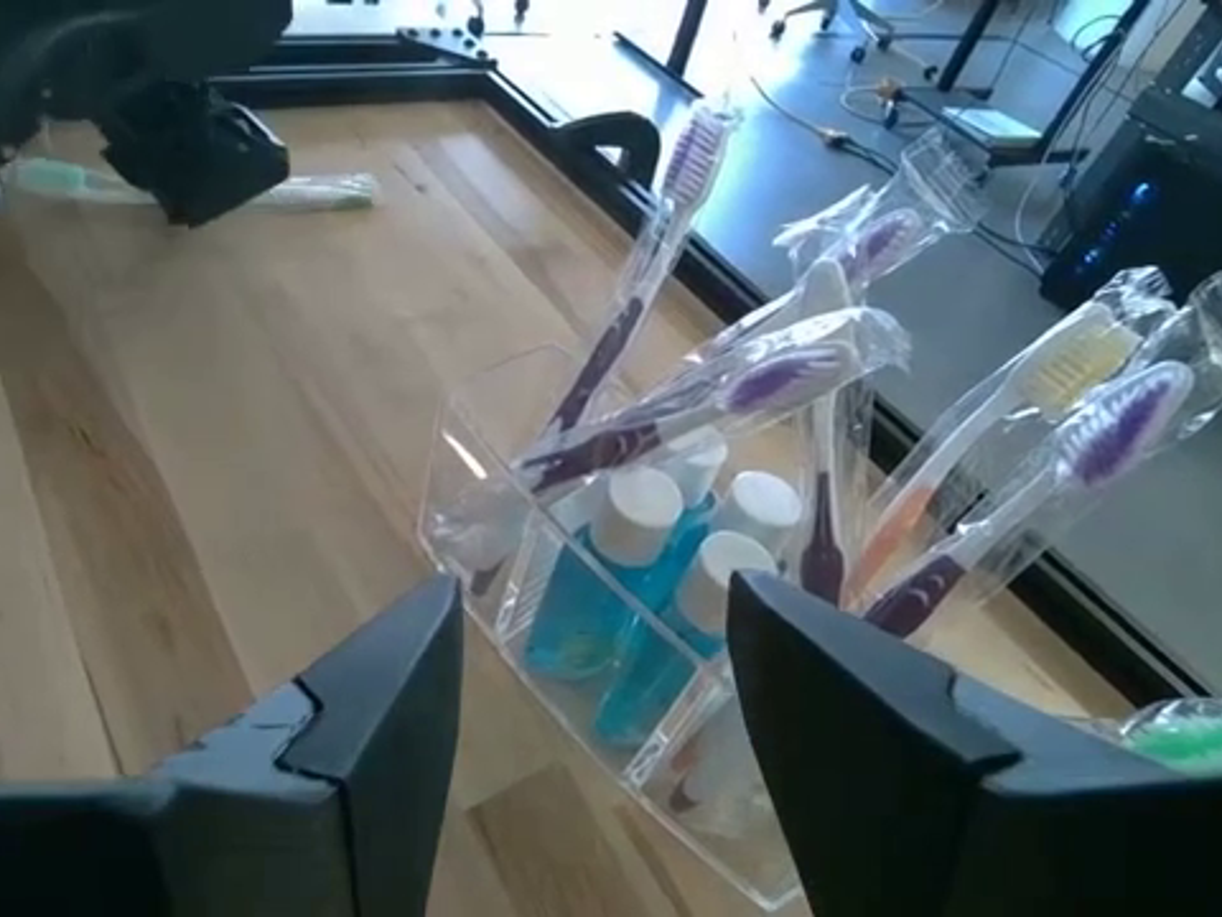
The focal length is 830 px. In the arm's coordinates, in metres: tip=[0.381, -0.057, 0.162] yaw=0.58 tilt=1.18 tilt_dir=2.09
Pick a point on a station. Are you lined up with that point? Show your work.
Station: at (642, 546)
Where the gripper would land if it went straight down: below the image
Offset right in the image: about 0.035 m
Offset up in the image: about 0.087 m
Image right, in the arm's axes = (cos(yaw), sin(yaw)) = (cos(0.58), sin(0.58)) = (0.836, 0.548)
Image up, in the arm's axes = (-sin(yaw), cos(yaw)) = (-0.548, 0.836)
Move = offset right * image right + offset up * image up = 0.035 * (0.836, 0.548) + 0.087 * (-0.548, 0.836) = (-0.018, 0.092) m
Goal = tip + move = (0.381, -0.057) + (-0.018, 0.092) = (0.363, 0.035) m
Distance to move = sqrt((-0.018)^2 + 0.092^2) = 0.094 m
Lined up (within 0.02 m)? 0.094 >= 0.02, so no
